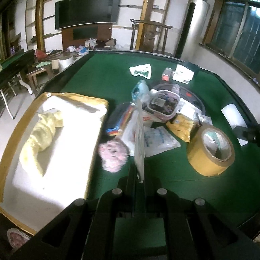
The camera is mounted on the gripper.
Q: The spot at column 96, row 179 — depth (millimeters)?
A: 196
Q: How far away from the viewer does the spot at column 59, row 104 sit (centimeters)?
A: 24.0
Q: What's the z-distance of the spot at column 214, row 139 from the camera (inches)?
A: 9.3
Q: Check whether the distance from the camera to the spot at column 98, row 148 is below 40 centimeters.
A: Yes
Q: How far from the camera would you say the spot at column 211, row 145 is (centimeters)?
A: 23.8
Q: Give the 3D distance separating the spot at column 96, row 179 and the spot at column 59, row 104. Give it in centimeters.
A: 18.0
